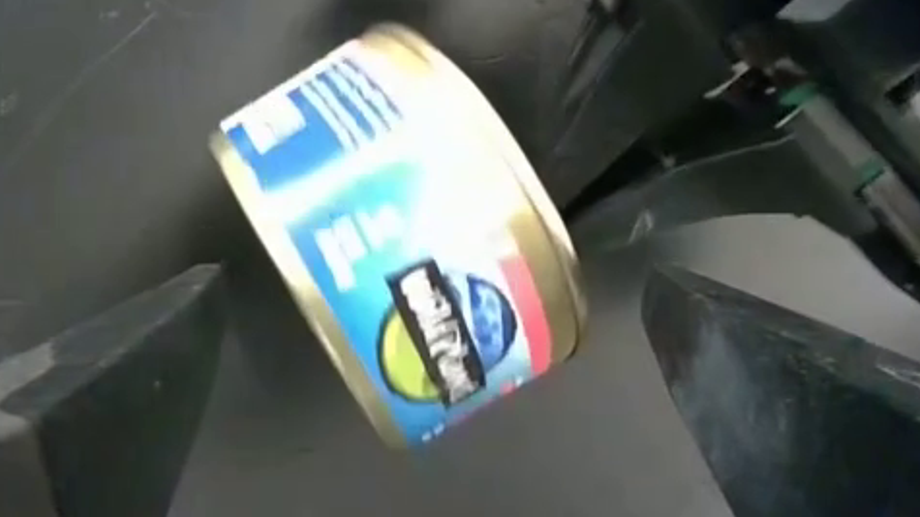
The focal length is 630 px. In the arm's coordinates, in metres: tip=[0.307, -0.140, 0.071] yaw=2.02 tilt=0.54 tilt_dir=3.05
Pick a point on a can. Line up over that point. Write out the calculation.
Can: pixel (378, 171)
Going straight down, the gripper lands at: (438, 288)
Error right in the picture ≈ -0.011 m
Error up in the picture ≈ 0.020 m
Picture right, in the arm's axes = (cos(yaw), sin(yaw)) = (cos(2.02), sin(2.02)) = (-0.434, 0.901)
Picture up, in the arm's axes = (-sin(yaw), cos(yaw)) = (-0.901, -0.434)
Move = error right · picture right + error up · picture up = -0.011 · (-0.434, 0.901) + 0.020 · (-0.901, -0.434) = (-0.013, -0.019) m
Goal = tip + move = (0.307, -0.140) + (-0.013, -0.019) = (0.294, -0.159) m
Length of the move = √((-0.013)² + (-0.019)²) = 0.023 m
Lined up to begin with (within 0.02 m)? 0.023 ≥ 0.02, so no
